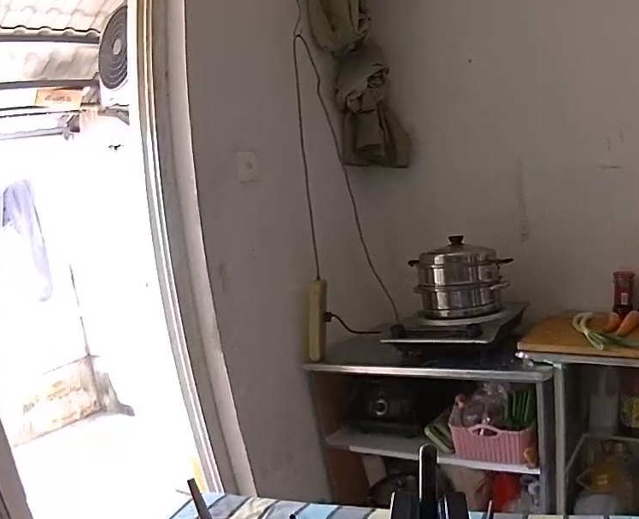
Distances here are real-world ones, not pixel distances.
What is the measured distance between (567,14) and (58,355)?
3712 millimetres

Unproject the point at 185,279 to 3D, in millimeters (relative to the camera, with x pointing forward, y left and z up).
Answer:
(1369, 354, -42)

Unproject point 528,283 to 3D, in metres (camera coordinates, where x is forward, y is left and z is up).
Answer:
(1.584, -0.659, -0.064)

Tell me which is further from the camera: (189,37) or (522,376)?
(189,37)

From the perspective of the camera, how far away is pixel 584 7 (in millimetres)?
1383

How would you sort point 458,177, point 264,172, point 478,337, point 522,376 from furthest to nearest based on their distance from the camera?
point 458,177 > point 264,172 > point 478,337 > point 522,376

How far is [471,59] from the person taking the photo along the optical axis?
5.341ft

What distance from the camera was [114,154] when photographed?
290.8 cm

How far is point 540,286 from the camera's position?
1.557 m

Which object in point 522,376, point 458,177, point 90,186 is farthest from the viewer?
point 90,186

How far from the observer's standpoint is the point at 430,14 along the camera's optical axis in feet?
5.541

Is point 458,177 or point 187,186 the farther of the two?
point 458,177

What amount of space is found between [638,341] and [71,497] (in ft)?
8.879

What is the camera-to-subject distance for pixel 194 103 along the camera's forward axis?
1.322 metres

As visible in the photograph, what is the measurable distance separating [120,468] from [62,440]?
0.917m

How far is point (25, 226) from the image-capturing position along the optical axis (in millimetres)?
2525

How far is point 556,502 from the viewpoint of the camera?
1.154m

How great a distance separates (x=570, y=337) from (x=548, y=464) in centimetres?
33.0

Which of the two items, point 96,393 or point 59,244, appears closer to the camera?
point 59,244

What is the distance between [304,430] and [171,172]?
2.770ft

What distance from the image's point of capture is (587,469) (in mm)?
1267

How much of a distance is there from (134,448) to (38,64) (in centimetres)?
237.8

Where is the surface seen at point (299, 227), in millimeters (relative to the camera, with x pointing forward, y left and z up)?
(1574, 61, 96)
